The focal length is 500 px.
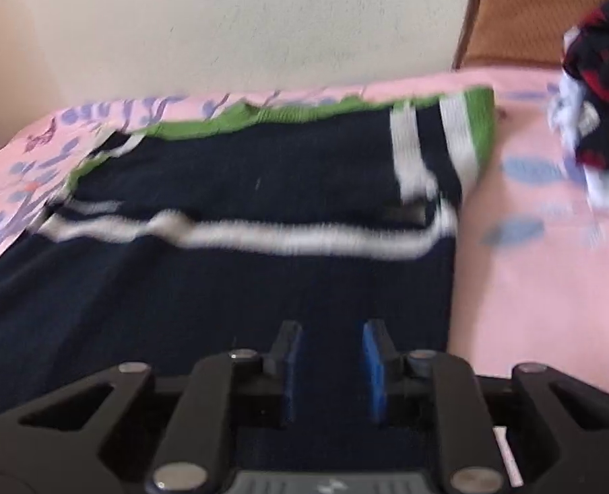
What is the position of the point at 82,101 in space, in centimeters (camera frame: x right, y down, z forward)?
(-30.7, -19.5, 62.0)

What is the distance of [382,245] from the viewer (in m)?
0.27

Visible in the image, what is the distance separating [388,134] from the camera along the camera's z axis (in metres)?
0.36

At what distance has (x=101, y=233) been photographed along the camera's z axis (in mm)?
357

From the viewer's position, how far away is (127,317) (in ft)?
0.90

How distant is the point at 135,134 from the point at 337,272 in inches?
12.71

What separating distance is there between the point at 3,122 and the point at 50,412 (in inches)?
31.35

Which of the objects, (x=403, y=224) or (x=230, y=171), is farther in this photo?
(x=230, y=171)

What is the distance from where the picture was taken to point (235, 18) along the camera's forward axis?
49.2cm

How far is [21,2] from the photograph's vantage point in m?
0.55

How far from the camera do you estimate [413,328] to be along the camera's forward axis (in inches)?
8.74

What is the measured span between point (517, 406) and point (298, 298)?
0.18 meters

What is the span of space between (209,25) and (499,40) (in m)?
0.31

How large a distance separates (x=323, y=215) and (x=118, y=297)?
136 millimetres

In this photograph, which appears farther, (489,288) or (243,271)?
(243,271)

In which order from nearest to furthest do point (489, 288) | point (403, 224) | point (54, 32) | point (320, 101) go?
point (489, 288) → point (403, 224) → point (320, 101) → point (54, 32)

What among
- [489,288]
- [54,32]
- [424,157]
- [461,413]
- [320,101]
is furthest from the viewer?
[54,32]

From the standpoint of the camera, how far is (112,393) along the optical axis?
0.08 metres

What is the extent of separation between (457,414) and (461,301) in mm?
167

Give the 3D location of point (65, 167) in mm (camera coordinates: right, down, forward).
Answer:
(-267, -85, 508)

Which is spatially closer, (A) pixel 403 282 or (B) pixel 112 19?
(A) pixel 403 282

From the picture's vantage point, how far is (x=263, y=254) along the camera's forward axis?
29.0 cm

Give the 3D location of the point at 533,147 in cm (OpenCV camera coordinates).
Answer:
(16.0, -6.8, 31.9)
